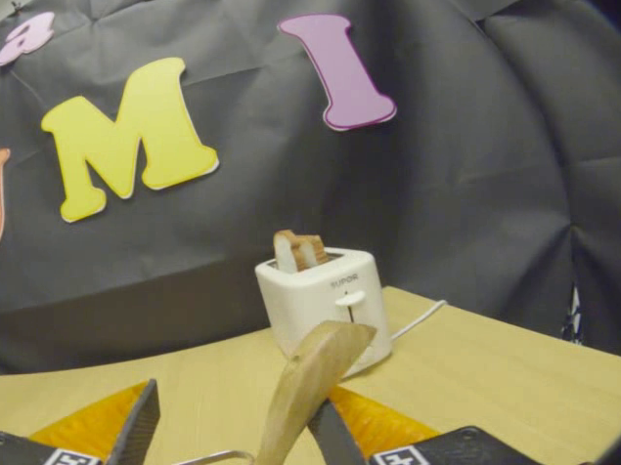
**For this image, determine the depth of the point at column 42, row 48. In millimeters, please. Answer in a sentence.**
The distance from the camera to the point at column 42, row 48 is 512 mm.

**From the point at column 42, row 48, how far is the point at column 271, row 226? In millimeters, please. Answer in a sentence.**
Between the point at column 42, row 48 and the point at column 271, row 226, the distance is 863 mm.

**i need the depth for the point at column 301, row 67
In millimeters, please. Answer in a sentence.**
As far as I can tell, the point at column 301, row 67 is 557 mm from the camera.

